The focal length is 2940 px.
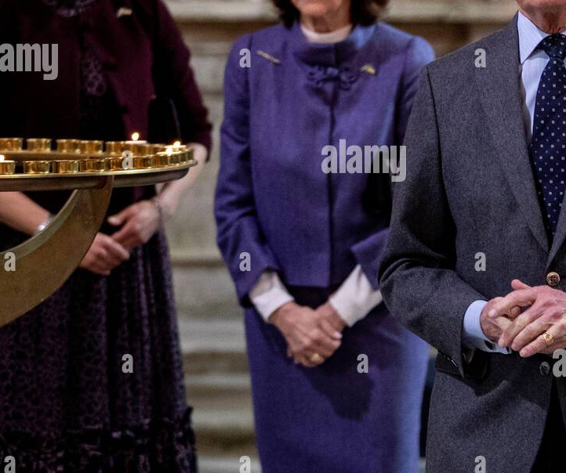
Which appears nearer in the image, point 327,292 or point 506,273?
point 506,273

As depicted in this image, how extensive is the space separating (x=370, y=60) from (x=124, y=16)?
70 cm

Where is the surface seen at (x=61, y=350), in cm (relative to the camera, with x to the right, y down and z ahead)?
(-53, 27, 706)

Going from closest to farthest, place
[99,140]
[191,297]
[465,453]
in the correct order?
[465,453], [99,140], [191,297]

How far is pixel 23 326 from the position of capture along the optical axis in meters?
7.10

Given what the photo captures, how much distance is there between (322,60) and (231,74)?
0.89ft

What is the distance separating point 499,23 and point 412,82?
642 centimetres

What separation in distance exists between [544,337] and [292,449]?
266cm

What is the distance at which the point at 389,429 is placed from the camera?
718 centimetres

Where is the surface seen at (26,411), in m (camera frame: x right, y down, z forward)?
(-0.61, 0.42, 7.04)

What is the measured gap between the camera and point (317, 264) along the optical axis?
7.13 metres

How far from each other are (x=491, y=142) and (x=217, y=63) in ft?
28.3

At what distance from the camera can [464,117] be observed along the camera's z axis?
16.6ft

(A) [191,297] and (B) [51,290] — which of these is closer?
(B) [51,290]

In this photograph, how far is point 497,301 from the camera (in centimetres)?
472

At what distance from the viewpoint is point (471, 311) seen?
16.0 feet

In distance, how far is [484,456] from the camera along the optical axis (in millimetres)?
4900

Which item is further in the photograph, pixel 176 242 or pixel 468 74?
pixel 176 242

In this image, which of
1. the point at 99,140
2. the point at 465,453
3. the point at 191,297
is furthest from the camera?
the point at 191,297

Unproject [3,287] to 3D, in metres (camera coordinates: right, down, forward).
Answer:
(-0.50, 0.09, 5.30)

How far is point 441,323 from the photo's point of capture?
16.1 feet

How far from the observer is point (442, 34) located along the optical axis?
13.8 meters

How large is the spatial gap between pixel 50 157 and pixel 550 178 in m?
1.14
